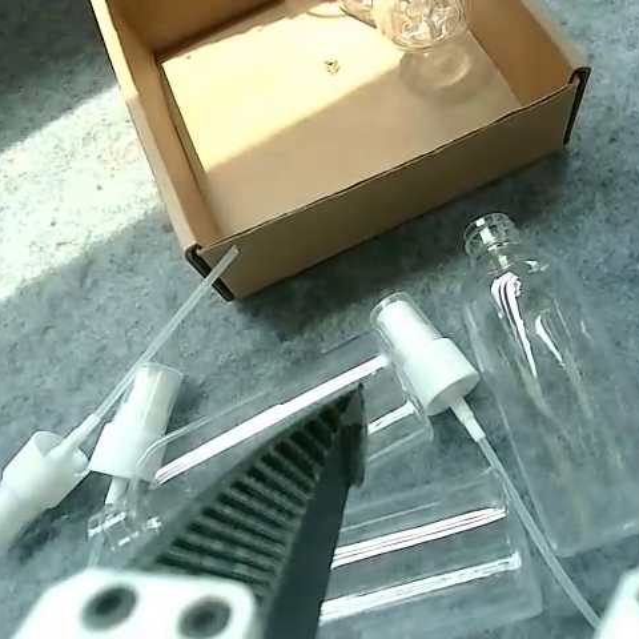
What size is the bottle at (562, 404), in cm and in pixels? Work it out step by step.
Actual size ≈ 12.3 cm
Opposite edges: (488, 216), (615, 538)
Size in the image = √((615 − 488)² + (538 − 216)²) = 346 px
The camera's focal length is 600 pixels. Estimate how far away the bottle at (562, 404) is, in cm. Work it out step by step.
Distance from the camera = focal length × actual size ÷ size in the image = 600 × 12.3 ÷ 346 = 21.3 cm
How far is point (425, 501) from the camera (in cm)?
20.1
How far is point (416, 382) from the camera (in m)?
0.202
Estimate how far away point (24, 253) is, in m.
0.265
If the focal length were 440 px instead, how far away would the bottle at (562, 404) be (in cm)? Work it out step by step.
Distance from the camera = focal length × actual size ÷ size in the image = 440 × 12.3 ÷ 346 = 15.6 cm
